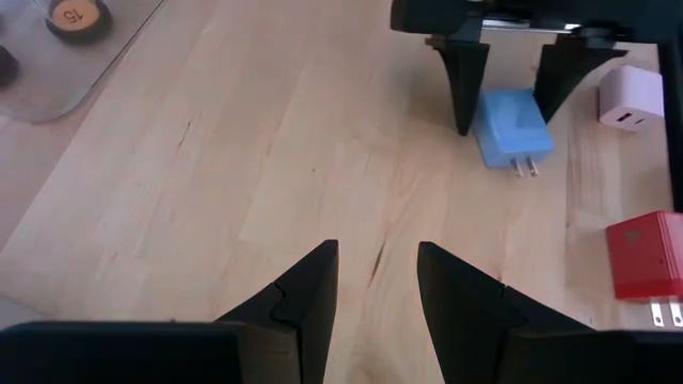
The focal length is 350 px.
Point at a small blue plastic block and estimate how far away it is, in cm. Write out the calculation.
Position in the image: (510, 129)
Edges: (507, 91), (518, 161)
Size in pixels = √((518 − 507)² + (161 − 91)²) = 71 px
True size ≈ 5.7 cm
Depth = focal length × true size / size in pixels = 350 × 5.7 / 71 = 28.1 cm
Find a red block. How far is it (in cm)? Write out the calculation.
Position in the image: (646, 238)
Edges: (644, 216), (644, 300)
Size in pixels = 300 − 216 = 84 px
True size ≈ 5.7 cm
Depth = focal length × true size / size in pixels = 350 × 5.7 / 84 = 23.8 cm
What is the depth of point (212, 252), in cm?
23.3
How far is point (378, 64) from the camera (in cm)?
30.2
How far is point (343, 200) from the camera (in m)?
0.26
